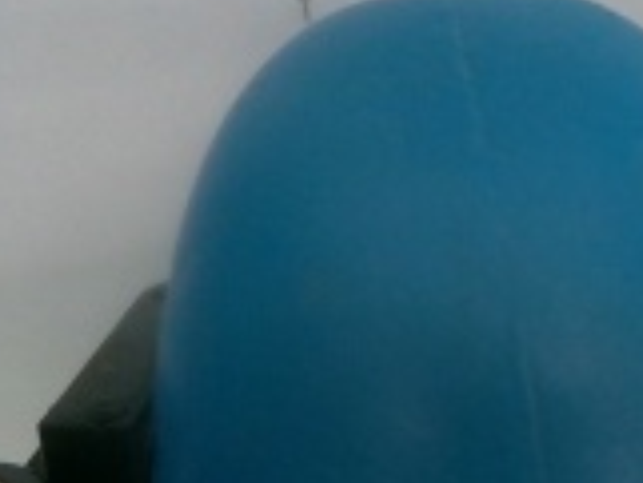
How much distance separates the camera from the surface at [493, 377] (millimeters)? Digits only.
64

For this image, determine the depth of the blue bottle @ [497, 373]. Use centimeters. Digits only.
6.4

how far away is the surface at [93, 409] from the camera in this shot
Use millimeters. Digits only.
81

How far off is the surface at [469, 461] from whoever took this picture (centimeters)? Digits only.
6.2

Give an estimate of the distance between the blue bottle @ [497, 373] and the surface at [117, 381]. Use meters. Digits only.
0.040

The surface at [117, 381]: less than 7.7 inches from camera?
yep

